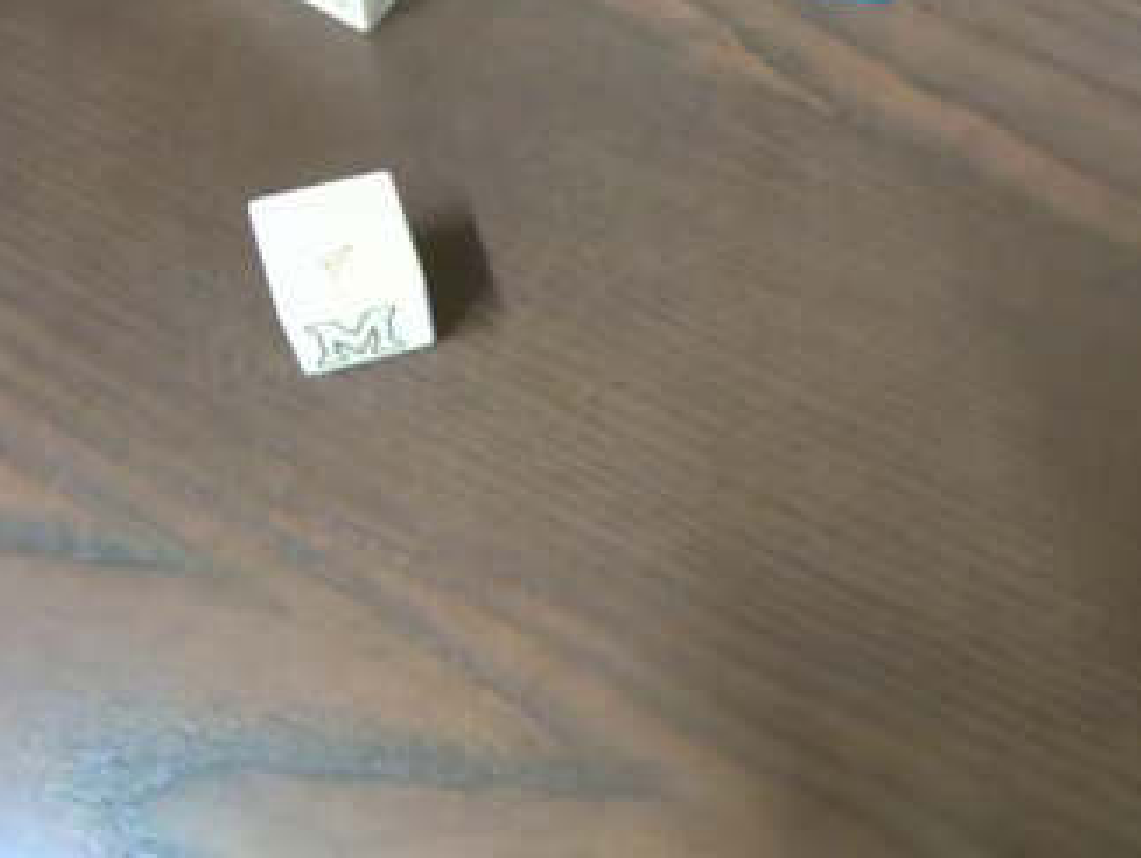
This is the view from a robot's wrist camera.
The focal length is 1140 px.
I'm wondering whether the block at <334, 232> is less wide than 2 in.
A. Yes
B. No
A. Yes
